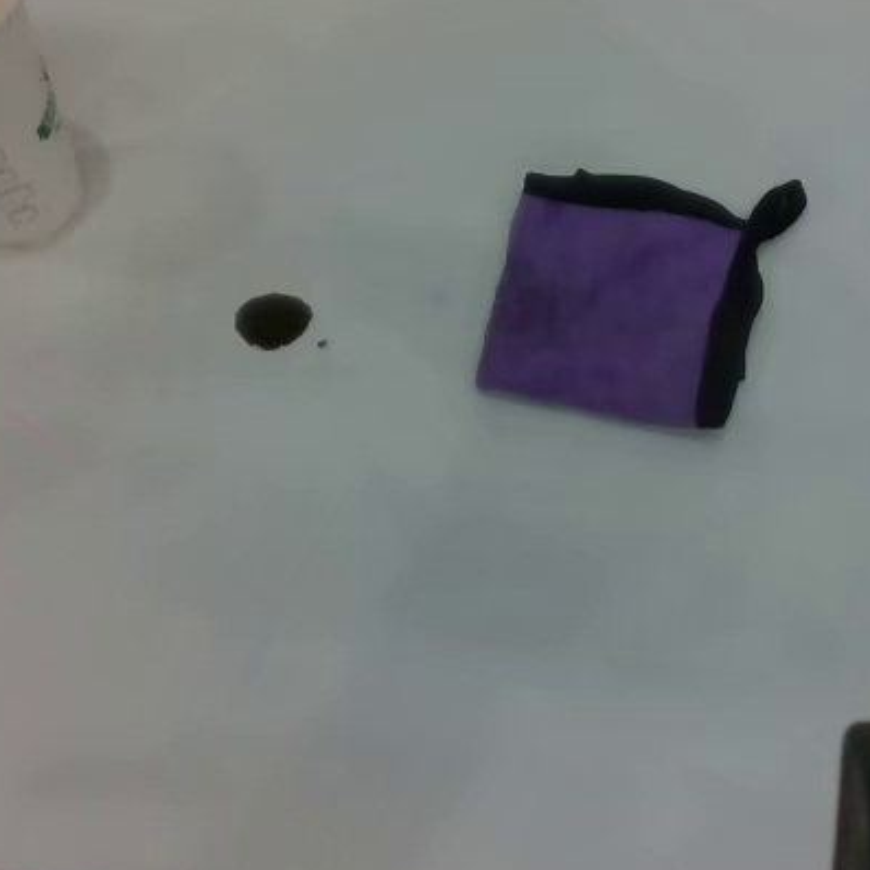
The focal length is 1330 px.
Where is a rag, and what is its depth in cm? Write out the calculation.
Location: (614, 310)
Endpoints: (505, 258), (756, 310)
Span in pixels = √((756 - 505)² + (310 - 258)²) = 256 px
Physical span ≈ 11.5 cm
Depth = focal length × physical span / span in pixels = 1330 × 11.5 / 256 = 59.7 cm
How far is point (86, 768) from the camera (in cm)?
49.3
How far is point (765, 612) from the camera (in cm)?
51.2
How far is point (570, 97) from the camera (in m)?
0.664
